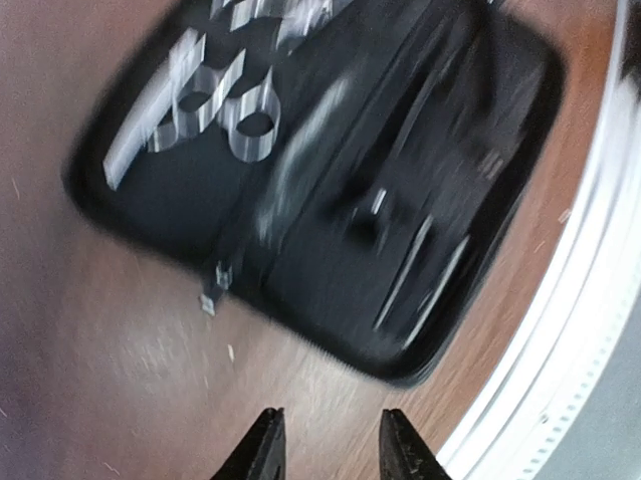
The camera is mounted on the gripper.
In this photo, of the surface at (84, 164) and the surface at (573, 10), the more distant one is the surface at (573, 10).
The distance separating the surface at (550, 311) and the surface at (573, 10) is roughly 245 mm.
Of the pair the surface at (136, 116) and the surface at (244, 425), the one farther out is the surface at (244, 425).
Of the surface at (396, 318) and the surface at (550, 311), the one with the larger depth is the surface at (550, 311).
The camera is separated from the surface at (309, 412) by 174 mm.
The surface at (84, 164) and the surface at (244, 425) are 165 mm apart.
